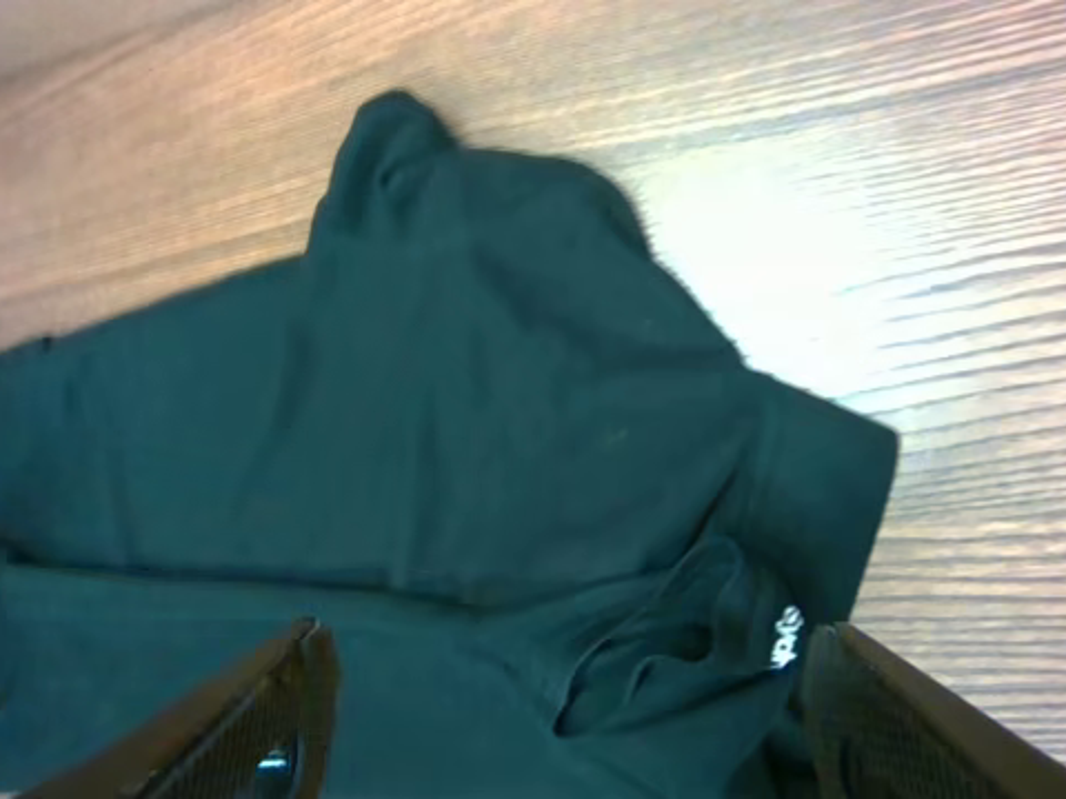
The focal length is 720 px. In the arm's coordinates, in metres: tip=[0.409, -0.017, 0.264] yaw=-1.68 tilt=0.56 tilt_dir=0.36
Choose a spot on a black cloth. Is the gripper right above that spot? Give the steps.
Black cloth: pixel (434, 440)
Spot straight below the gripper: (717, 506)
Error right in the picture ≈ -0.154 m
Error up in the picture ≈ 0.030 m
Picture right, in the arm's axes = (cos(yaw), sin(yaw)) = (cos(-1.68), sin(-1.68)) = (-0.109, -0.994)
Picture up, in the arm's axes = (-sin(yaw), cos(yaw)) = (0.994, -0.109)
Move = error right × picture right + error up × picture up = -0.154 × (-0.109, -0.994) + 0.030 × (0.994, -0.109) = (0.047, 0.150) m
Goal = tip + move = (0.409, -0.017) + (0.047, 0.150) = (0.456, 0.133) m
Length of the move = √(0.047² + 0.150²) = 0.157 m
Lined up (within 0.02 m)? 0.157 ≥ 0.02, so no
